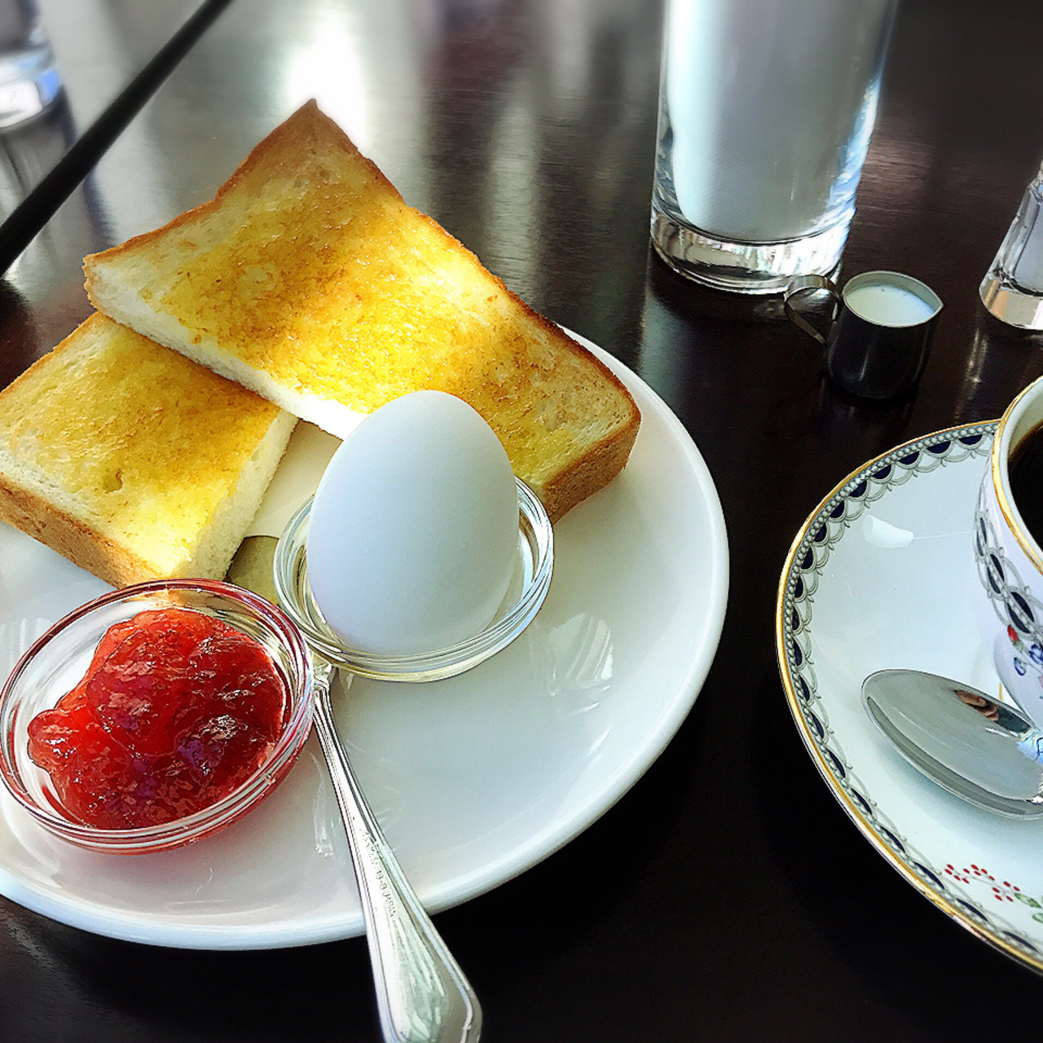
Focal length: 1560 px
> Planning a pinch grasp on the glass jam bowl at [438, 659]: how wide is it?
2.2 inches
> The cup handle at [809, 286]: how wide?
0.6 inches
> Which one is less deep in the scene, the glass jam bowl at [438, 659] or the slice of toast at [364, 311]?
the glass jam bowl
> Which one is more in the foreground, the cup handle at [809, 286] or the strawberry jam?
the strawberry jam
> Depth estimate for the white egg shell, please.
12.5 inches
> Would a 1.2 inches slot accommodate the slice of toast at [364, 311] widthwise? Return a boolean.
false
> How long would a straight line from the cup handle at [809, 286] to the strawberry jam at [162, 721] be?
8.4 inches
